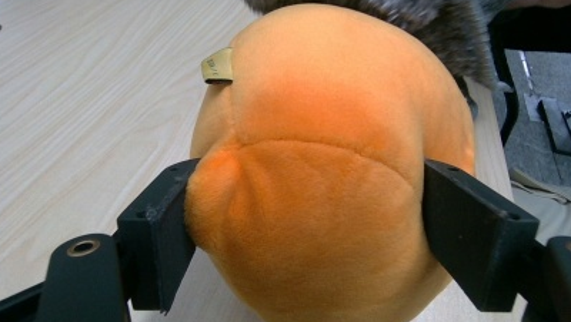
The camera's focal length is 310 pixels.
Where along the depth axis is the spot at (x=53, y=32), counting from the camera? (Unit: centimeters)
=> It's about 32.8 centimeters away.
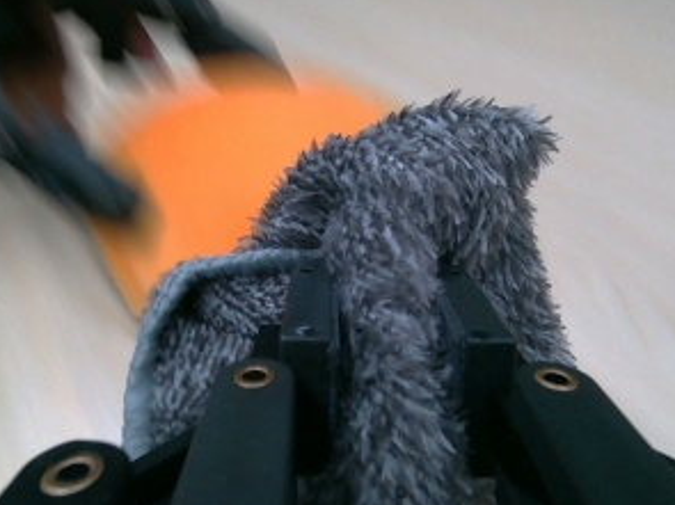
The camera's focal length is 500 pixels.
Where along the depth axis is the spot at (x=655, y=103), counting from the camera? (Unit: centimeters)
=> It's about 28.8 centimeters away.
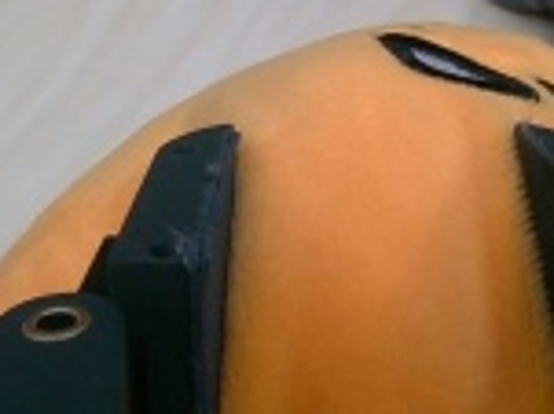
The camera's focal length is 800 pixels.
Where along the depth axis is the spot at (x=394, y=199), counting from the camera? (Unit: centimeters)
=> It's about 9.8 centimeters away.
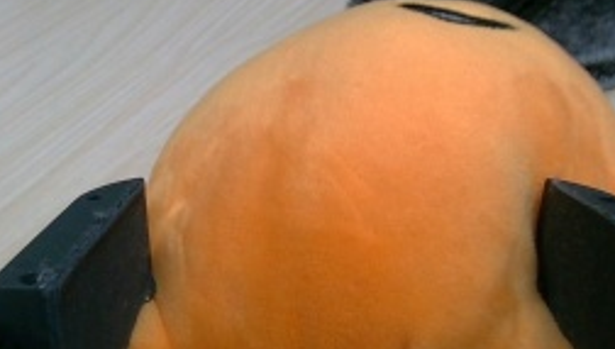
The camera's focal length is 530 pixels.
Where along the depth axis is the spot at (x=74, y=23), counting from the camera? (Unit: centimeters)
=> It's about 35.3 centimeters away.
